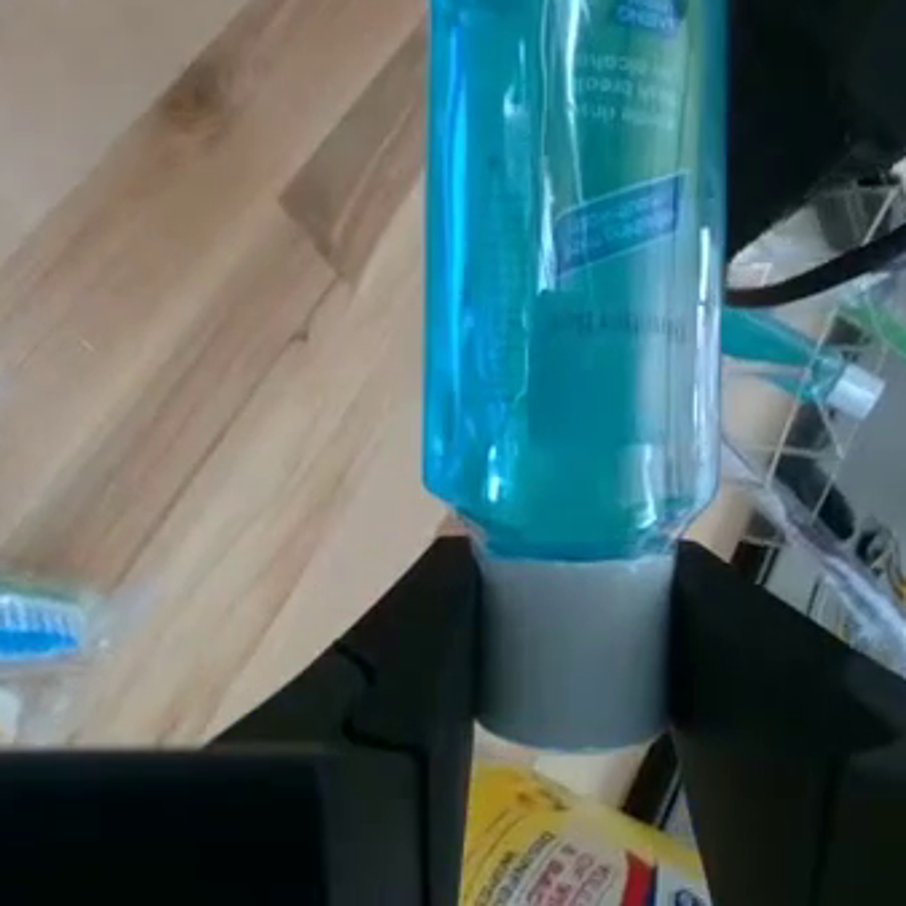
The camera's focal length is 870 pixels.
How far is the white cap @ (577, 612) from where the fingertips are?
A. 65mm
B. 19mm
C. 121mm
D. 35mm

B

